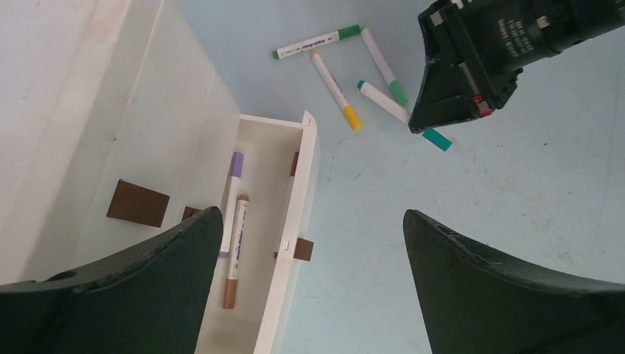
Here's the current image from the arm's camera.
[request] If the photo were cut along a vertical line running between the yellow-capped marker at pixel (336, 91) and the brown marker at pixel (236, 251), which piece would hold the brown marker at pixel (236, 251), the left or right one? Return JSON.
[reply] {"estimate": "left"}
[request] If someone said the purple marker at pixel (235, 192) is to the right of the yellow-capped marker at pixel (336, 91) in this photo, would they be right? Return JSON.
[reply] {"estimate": "no"}
